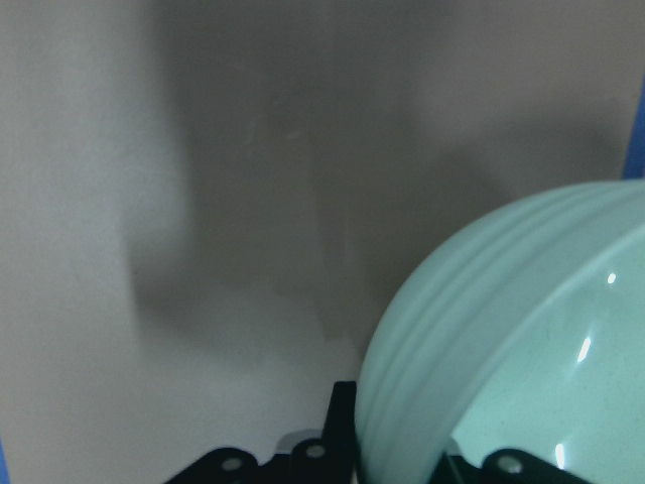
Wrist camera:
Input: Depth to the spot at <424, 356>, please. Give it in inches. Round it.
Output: 4 inches
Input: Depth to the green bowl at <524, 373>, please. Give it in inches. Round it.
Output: 6 inches
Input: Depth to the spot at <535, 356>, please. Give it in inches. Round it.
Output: 6 inches
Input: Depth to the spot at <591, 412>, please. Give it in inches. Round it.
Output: 6 inches
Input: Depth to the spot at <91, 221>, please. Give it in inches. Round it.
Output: 6 inches
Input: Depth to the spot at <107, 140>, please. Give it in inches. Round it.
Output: 6 inches
